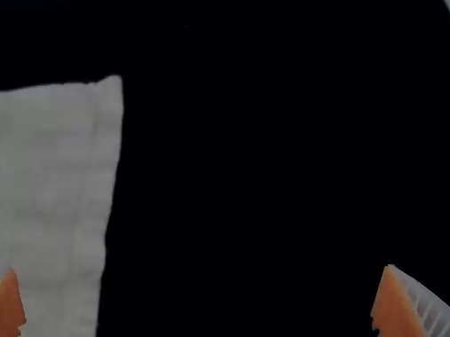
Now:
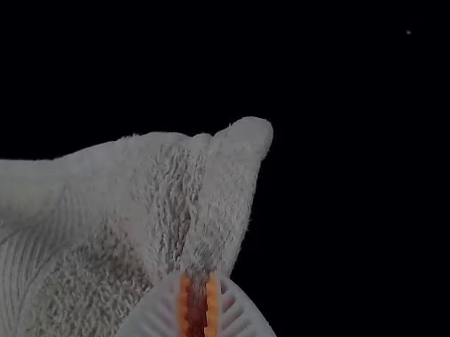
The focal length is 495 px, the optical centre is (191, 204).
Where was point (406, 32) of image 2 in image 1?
[187, 18]
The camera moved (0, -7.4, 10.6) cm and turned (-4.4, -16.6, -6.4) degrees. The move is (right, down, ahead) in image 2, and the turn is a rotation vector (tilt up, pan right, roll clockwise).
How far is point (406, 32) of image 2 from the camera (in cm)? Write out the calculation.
Match in image 1: (187, 18)
Lens distortion: too large to triangulate
Depth by eye ≈ 22.8 cm
